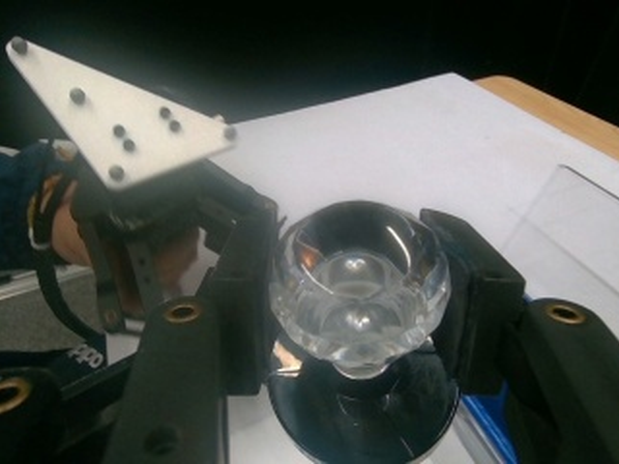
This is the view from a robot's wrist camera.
<question>Which one is more distant from the lens: the surface at (35,200) or the surface at (438,55)?</question>
<answer>surface at (438,55)</answer>
<question>Which one is more distant from the lens: the surface at (447,287) or the surface at (120,144)?</question>
<answer>surface at (120,144)</answer>
<question>Which one is more distant from the lens: the surface at (507,209) or the surface at (120,186)?</question>
<answer>surface at (507,209)</answer>
<question>Report the depth value at the surface at (608,33). In cm, please. Leave out the unit.</question>
<answer>115.1</answer>
